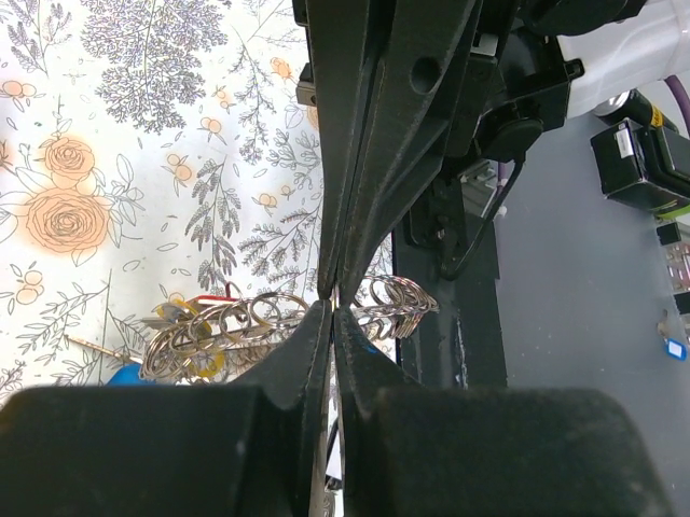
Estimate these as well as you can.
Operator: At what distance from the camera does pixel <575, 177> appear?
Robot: The depth is 55.7 centimeters.
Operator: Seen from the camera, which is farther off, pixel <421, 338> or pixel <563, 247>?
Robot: Looks like pixel <563, 247>.
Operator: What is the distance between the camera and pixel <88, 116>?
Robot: Estimated at 26.9 centimeters.
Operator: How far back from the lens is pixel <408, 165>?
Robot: Roughly 14.7 centimeters.
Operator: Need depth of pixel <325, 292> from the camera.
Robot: Around 14.7 centimeters.
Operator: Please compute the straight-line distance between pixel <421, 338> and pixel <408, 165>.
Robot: I get 23.0 centimeters.
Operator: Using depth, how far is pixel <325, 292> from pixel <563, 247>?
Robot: roughly 44.2 centimeters
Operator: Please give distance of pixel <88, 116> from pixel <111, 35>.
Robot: 7.0 centimeters or so.
